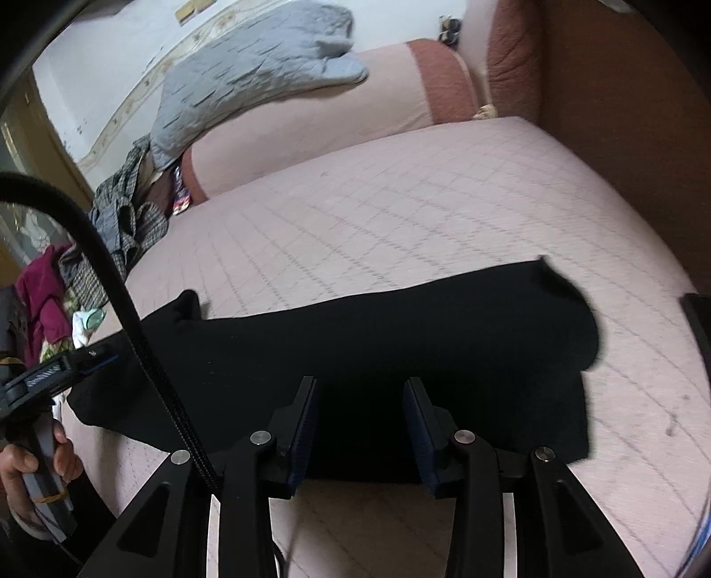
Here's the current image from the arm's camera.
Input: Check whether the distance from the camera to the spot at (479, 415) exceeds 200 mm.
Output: No.
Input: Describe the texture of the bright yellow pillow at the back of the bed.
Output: The pillow is grey, not yellow, with a textured, patchy surface.
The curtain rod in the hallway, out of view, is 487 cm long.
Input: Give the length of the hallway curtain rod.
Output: 487 cm
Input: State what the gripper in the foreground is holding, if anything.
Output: The gripper isn't holding anything; its jaws are open.
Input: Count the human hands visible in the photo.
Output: There is one hand visible, at the left edge.
